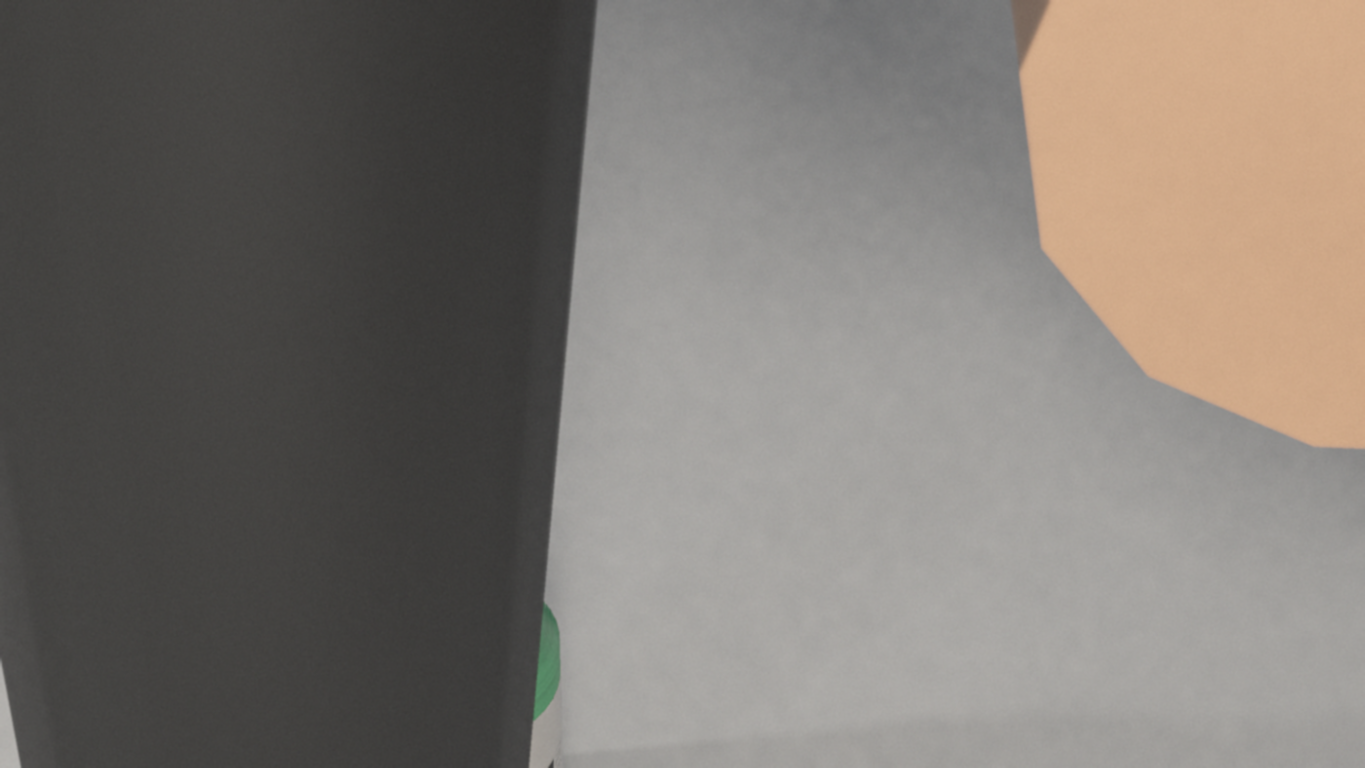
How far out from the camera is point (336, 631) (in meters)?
0.275

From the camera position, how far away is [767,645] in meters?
0.713

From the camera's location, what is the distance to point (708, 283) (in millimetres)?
848

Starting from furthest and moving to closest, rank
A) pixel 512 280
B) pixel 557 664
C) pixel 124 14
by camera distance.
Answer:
pixel 557 664 > pixel 512 280 > pixel 124 14

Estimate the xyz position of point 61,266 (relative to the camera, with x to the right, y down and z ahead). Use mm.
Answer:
(-68, -13, 232)

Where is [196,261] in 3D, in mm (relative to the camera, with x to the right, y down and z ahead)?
(-52, -13, 228)

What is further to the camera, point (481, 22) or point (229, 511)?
point (229, 511)

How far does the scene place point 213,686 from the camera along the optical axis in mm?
279

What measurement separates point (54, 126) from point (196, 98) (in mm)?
17

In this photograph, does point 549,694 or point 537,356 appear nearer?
point 537,356

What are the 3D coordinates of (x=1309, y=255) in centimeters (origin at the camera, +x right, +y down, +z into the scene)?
(6.9, -1.4, 23.5)

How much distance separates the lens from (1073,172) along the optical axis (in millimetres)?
228

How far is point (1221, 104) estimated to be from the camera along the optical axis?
0.221 meters

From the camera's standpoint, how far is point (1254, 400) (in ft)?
0.820

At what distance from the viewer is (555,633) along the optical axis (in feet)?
1.947

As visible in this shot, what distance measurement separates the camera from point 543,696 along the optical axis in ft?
1.931

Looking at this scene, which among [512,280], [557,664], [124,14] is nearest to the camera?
[124,14]

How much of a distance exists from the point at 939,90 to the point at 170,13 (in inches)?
30.13

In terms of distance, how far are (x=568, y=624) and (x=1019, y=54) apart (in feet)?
1.689

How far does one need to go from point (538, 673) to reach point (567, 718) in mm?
110

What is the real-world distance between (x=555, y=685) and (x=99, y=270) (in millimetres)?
379

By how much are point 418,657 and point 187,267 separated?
0.254 feet

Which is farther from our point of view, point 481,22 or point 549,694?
point 549,694
